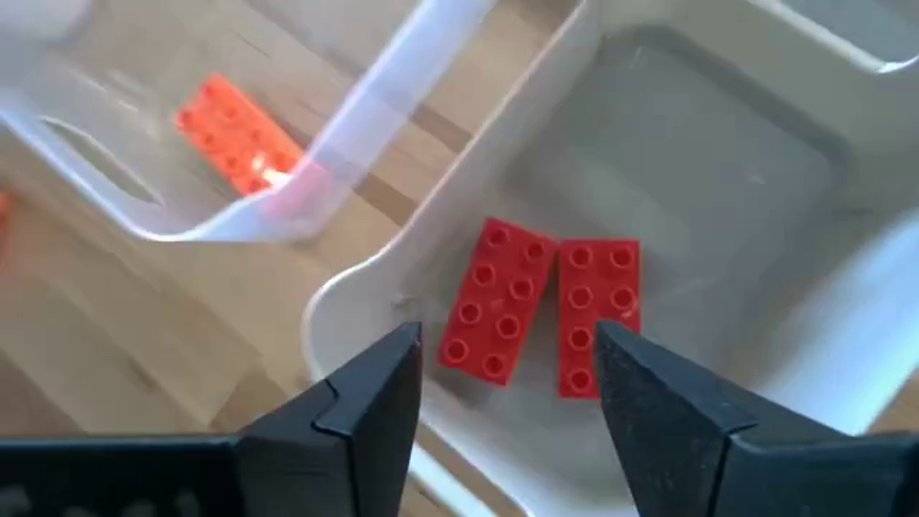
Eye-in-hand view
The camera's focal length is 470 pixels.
Question: What's the depth of the red block located at (509,270) in this frame, in cm?
Answer: 18.9 centimetres.

Question: If the end effector wanted to touch the orange block located at (227,127), how should it shift along each of its own axes, in cm?
Answer: 12.1 centimetres left, 3.8 centimetres up and 12.3 centimetres forward.

